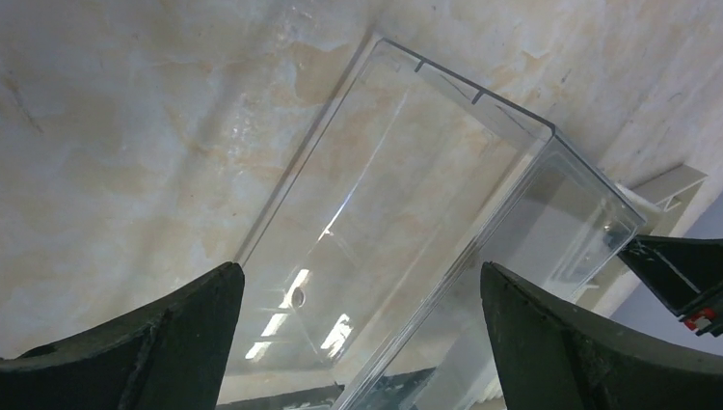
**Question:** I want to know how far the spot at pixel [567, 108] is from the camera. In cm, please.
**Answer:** 31.3 centimetres

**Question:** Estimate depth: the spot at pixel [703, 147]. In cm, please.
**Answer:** 51.7 centimetres

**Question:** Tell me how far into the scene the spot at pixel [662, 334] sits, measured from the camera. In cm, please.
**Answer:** 76.7 centimetres

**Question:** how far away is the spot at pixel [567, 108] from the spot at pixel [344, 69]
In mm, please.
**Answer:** 200 millimetres

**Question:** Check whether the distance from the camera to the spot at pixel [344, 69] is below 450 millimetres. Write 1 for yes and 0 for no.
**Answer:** 1

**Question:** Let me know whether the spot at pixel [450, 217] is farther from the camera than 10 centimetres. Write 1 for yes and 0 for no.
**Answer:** 1

